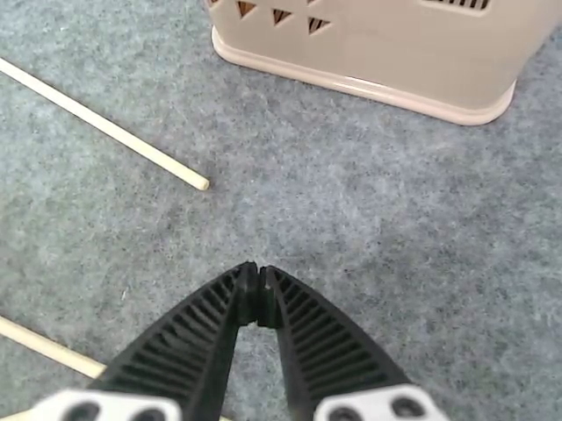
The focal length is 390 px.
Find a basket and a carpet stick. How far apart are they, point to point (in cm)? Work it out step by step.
Basket: pixel (442, 59), depth ≈ 15.1 cm
Carpet stick: pixel (194, 179), depth ≈ 17.5 cm
Difference across the image ≈ 10.9 cm
Depth difference = 17.5 - 15.1 = 2.4 cm
Distance = √(difference across the image² + depth difference²) = √(10.9² + 2.4²) = 11.2 cm
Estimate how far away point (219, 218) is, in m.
0.172
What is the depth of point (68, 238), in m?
0.175
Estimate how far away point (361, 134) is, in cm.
17.9
